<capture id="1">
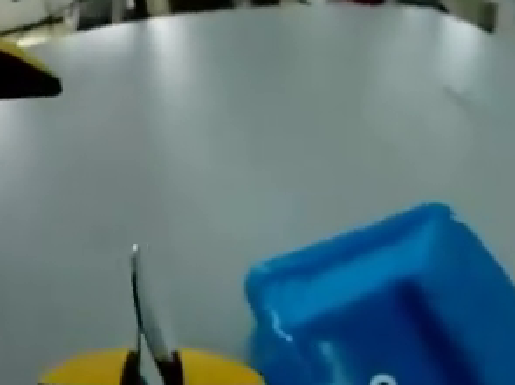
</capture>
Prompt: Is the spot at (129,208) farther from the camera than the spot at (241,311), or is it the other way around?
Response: The spot at (129,208)

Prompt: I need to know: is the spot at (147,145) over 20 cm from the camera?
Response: Yes

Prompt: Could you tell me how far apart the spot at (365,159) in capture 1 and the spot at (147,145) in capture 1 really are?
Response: ~18.9 cm

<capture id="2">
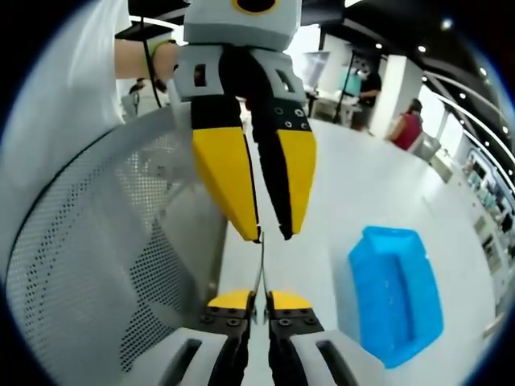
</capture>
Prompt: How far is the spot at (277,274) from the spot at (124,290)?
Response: ~17.4 cm

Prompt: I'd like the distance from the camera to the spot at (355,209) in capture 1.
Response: ~26.2 cm

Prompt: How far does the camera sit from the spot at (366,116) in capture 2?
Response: ~187.1 cm

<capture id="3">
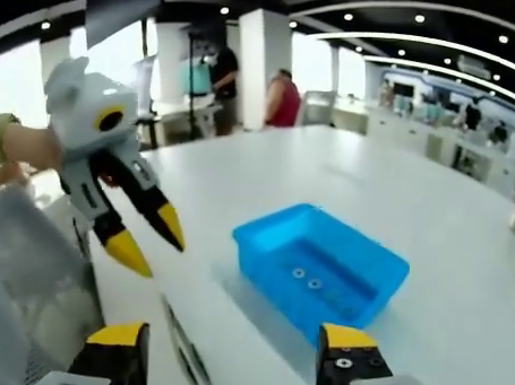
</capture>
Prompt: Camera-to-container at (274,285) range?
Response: ~21.6 cm

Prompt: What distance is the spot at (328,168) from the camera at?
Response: ~63.1 cm

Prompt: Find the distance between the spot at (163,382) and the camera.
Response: ~14.0 cm

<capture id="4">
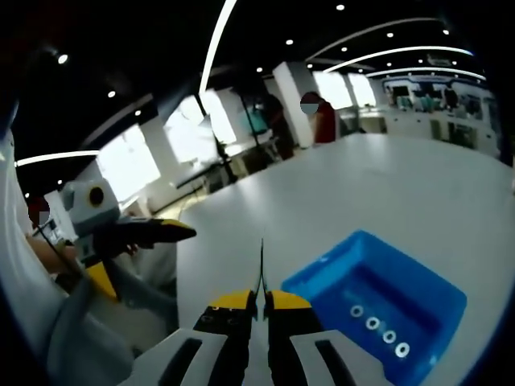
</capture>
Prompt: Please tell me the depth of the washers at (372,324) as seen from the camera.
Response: ~11.7 cm

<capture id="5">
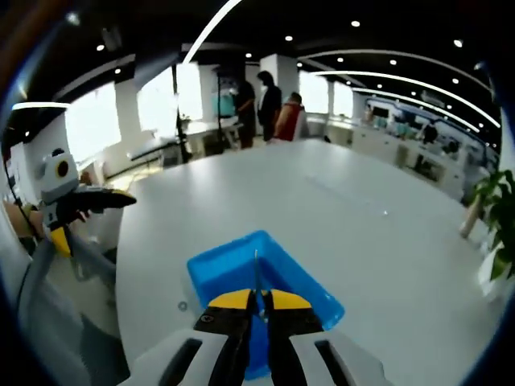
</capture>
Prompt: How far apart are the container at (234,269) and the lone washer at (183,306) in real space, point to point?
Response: ~9.8 cm

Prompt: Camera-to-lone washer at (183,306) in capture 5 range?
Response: ~19.4 cm

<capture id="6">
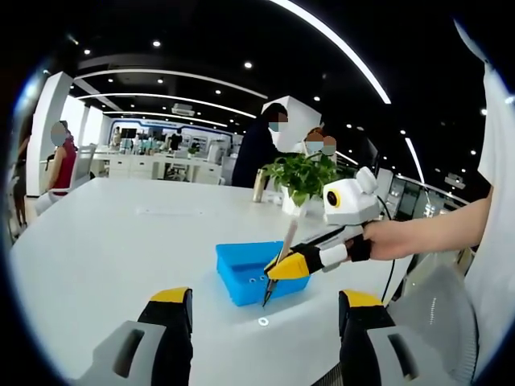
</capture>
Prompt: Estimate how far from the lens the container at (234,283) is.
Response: ~23.2 cm

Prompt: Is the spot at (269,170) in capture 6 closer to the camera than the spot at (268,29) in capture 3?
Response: Yes

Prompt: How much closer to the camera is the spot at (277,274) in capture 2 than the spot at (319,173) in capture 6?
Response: 54.9 cm

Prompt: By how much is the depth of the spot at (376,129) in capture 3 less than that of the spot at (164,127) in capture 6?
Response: 155.7 cm

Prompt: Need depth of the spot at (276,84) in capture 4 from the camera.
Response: ~365.3 cm

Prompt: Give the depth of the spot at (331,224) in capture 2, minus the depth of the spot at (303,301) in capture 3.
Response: 6.2 cm

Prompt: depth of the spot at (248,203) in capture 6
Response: ~87.9 cm

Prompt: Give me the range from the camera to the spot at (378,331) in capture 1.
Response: ~18.4 cm

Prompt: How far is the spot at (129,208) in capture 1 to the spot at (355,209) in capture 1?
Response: ~15.9 cm

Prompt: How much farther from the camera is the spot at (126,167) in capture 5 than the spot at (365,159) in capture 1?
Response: 276.8 cm

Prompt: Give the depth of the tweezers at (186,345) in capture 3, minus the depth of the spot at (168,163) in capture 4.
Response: -338.1 cm

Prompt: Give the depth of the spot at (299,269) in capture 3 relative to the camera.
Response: ~27.5 cm

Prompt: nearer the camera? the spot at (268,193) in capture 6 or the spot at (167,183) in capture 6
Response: The spot at (167,183) in capture 6

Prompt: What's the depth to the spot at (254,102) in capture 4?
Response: ~168.0 cm

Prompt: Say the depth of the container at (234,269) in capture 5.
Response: ~24.9 cm

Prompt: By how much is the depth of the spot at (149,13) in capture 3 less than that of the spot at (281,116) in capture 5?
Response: 93.3 cm

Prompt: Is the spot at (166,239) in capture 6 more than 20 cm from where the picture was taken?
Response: Yes

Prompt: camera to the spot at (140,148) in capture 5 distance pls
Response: ~71.7 cm

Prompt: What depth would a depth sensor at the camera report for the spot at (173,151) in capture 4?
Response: ~351.0 cm

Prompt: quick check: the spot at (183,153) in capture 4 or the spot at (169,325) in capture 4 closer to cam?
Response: The spot at (169,325) in capture 4

